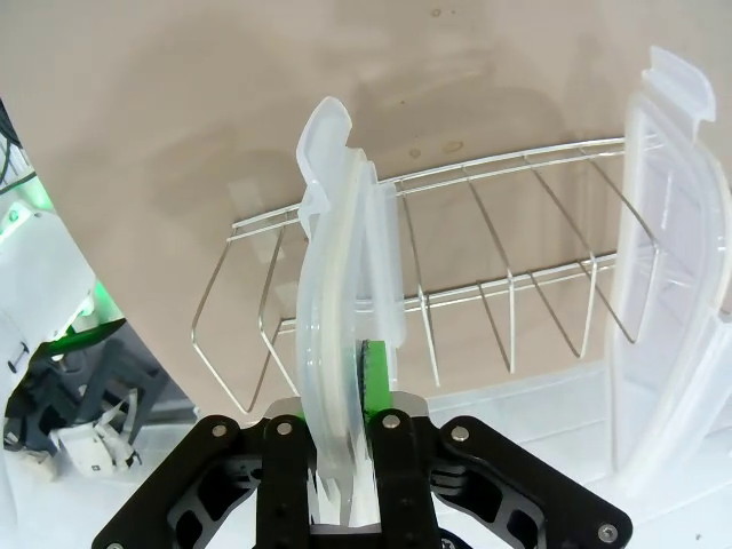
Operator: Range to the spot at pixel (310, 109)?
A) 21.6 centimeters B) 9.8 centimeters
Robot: A
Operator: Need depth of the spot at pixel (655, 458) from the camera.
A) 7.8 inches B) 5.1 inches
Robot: B
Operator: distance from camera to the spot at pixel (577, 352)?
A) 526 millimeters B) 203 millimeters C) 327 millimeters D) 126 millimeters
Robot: C
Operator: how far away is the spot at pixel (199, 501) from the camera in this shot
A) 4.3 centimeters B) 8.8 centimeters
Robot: B
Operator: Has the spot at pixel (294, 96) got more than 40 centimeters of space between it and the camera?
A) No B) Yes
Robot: A
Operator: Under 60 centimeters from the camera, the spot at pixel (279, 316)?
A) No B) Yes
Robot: B
